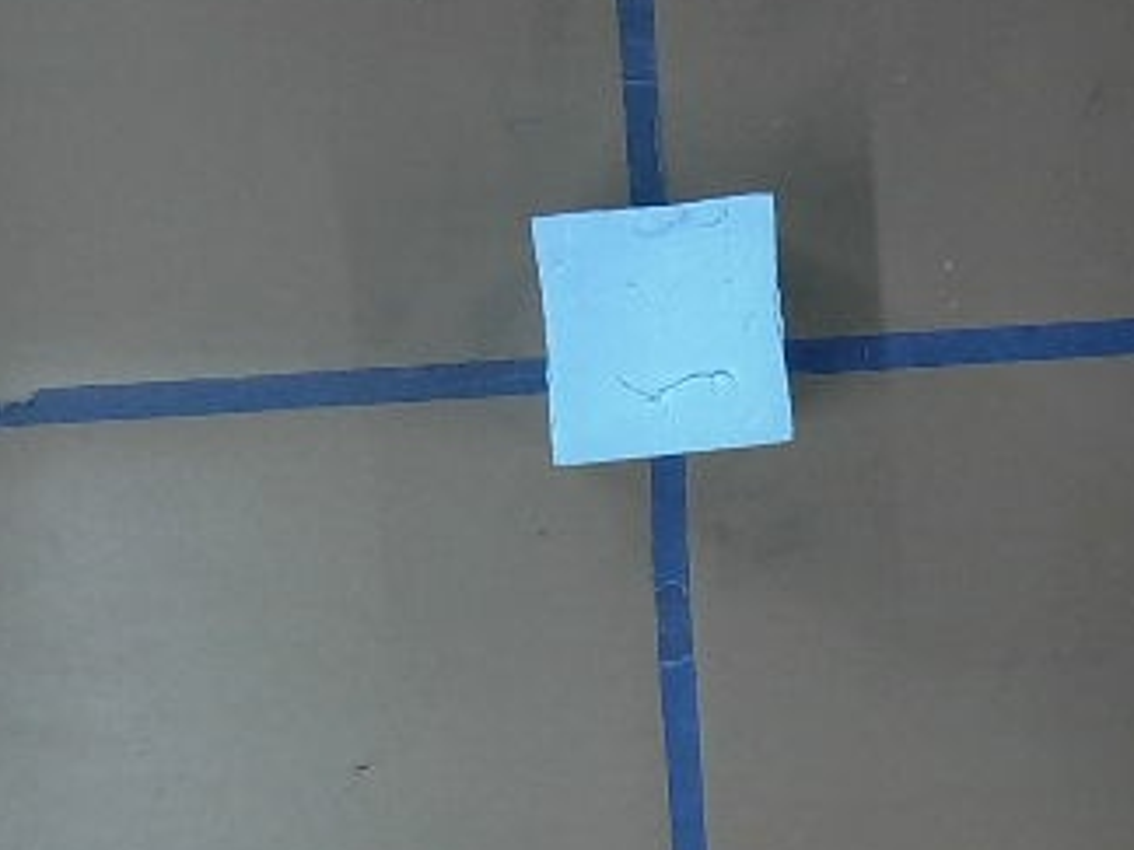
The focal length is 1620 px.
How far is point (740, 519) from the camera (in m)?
0.463
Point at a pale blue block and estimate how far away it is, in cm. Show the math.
Location: (666, 355)
Edges: (652, 207), (674, 454)
Span in the image = sqrt((674 - 652)^2 + (454 - 207)^2) = 248 px
True span ≈ 6.0 cm
Distance = focal length * true span / span in the image = 1620 * 6.0 / 248 = 39.2 cm
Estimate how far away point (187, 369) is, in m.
0.454
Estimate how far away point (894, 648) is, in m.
0.469
